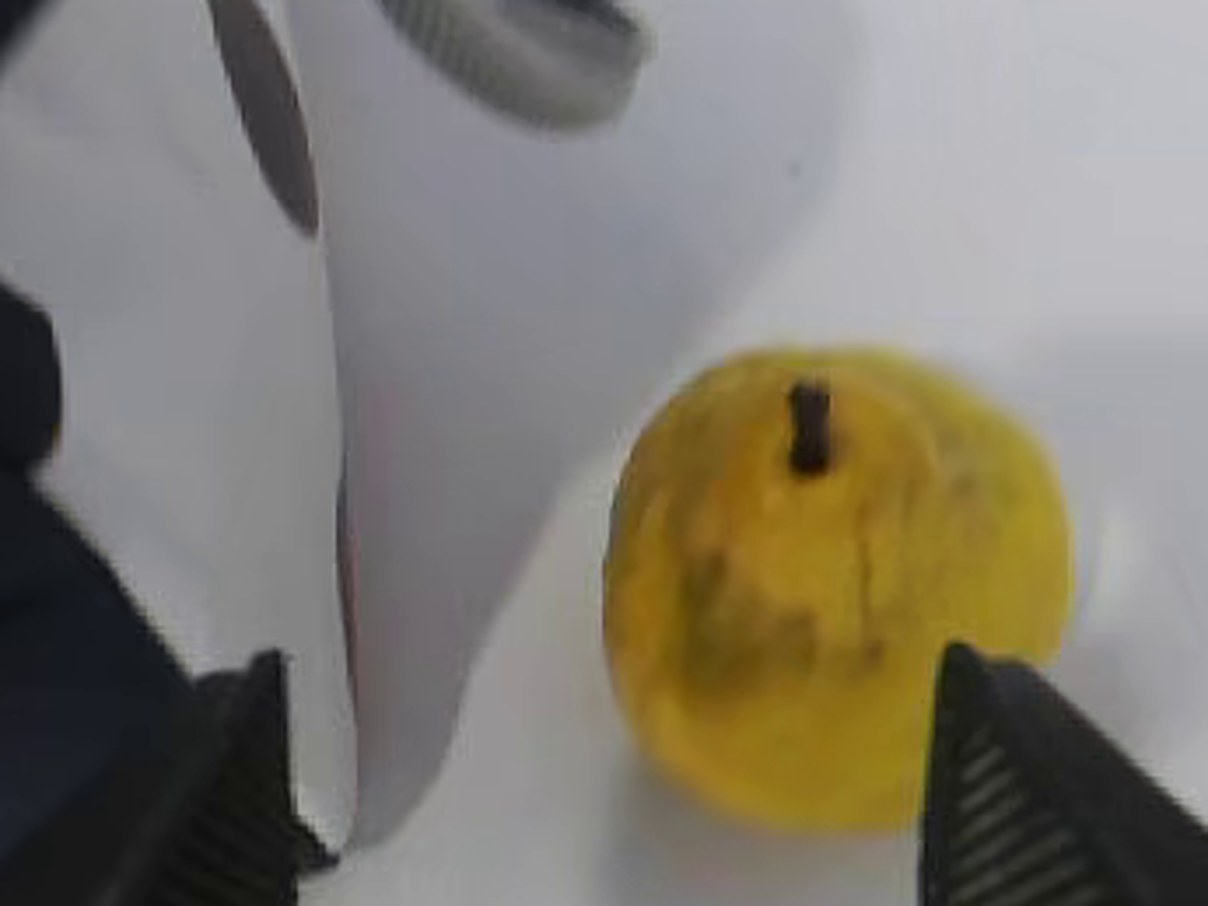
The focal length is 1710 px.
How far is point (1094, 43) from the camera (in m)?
0.386
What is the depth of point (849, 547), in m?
0.210
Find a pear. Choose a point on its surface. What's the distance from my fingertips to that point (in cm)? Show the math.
Where the fingertips would meet: pixel (604, 775), depth ≈ 12.1 cm
Pear: pixel (831, 578), depth ≈ 21.2 cm
Ahead = object depth - fingertip depth = 21.2 - 12.1 = 9.1 cm
Right of the fingertips ≈ 2.7 cm
Down from the fingertips ≈ -0.5 cm
Total distance = √(ahead² + right² + down²) = √(9.1² + 2.7² + (-0.5)²) = 9.5 cm
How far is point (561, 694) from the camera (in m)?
0.283
